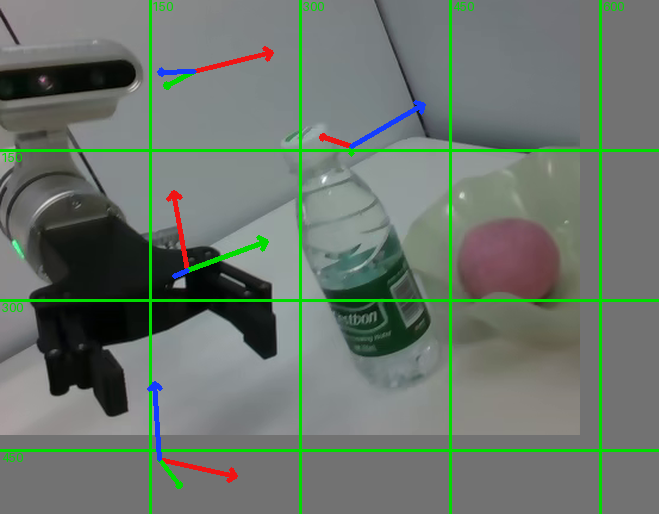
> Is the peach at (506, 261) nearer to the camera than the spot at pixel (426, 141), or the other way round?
the peach at (506, 261)
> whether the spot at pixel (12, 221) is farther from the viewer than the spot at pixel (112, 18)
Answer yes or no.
no
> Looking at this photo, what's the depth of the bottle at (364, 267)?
44.6 cm
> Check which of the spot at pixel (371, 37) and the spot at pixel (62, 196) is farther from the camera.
the spot at pixel (371, 37)
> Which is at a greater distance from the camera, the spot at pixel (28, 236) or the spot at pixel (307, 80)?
the spot at pixel (307, 80)
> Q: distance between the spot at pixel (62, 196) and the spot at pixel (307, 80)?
53.2 cm
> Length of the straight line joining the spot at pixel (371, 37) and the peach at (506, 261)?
50.7 cm
